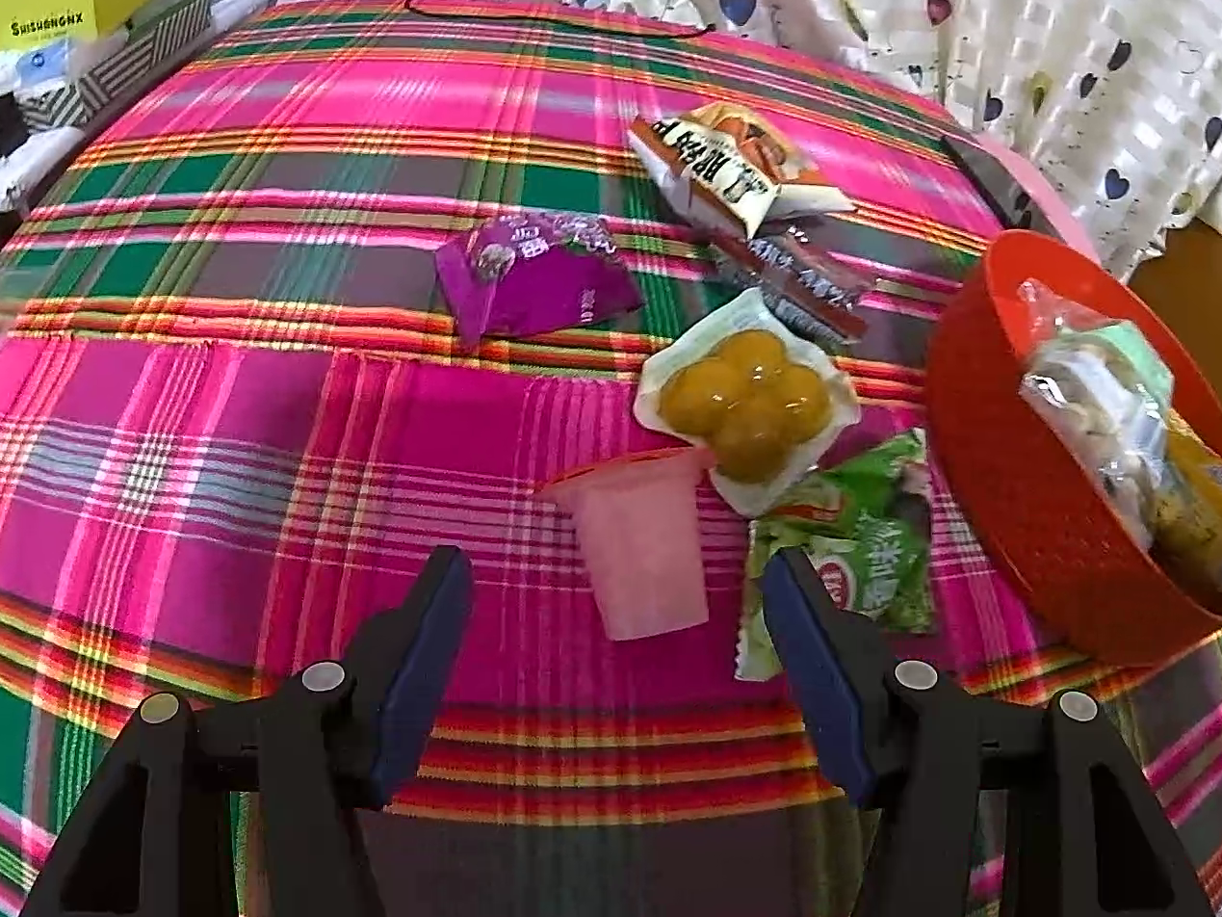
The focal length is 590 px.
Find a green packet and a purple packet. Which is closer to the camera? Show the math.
Green packet: at (868, 552), depth ≈ 13.9 cm
Purple packet: at (535, 282), depth ≈ 18.6 cm
Compare the depths: 13.9 < 18.6
Closer to the camera: green packet
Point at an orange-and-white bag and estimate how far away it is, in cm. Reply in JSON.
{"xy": [733, 162], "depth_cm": 22.2}
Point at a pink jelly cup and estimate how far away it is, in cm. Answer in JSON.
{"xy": [646, 542], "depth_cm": 13.7}
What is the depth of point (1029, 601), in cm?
16.8
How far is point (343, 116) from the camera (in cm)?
28.4
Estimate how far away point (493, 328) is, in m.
0.186
